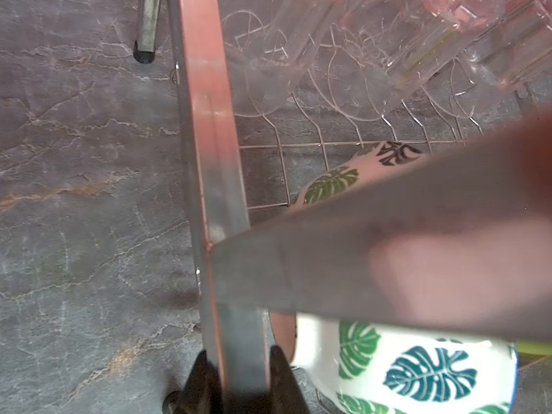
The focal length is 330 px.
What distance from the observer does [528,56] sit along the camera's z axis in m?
0.246

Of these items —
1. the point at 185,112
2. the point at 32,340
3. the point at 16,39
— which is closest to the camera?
the point at 185,112

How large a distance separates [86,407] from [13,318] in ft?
0.202

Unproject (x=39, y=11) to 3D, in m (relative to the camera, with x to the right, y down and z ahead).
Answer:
(-0.168, -0.129, 0.204)

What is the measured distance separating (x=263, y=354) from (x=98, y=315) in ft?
0.513

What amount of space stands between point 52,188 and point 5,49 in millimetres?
95

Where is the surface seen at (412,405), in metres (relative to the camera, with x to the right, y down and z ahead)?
(0.045, 0.062, 0.122)

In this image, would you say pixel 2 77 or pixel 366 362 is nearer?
pixel 366 362

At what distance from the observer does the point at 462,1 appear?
176 mm

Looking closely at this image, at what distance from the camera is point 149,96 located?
0.754 feet

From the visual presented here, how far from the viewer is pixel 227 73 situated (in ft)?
0.296

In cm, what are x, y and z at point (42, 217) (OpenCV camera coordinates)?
(-14.3, 0.6, 18.6)

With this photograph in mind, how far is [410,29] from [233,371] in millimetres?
192

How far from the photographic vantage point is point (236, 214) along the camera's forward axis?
83 mm

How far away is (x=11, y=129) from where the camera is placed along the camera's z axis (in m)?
0.185

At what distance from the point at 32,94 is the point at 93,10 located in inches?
3.08

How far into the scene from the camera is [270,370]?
86 mm

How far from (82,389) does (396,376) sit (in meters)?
0.168

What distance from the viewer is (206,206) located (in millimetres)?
81

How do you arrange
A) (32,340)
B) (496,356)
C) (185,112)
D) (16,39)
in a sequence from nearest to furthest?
(185,112)
(496,356)
(32,340)
(16,39)

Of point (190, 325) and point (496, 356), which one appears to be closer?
point (496, 356)

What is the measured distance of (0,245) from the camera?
17.4 cm
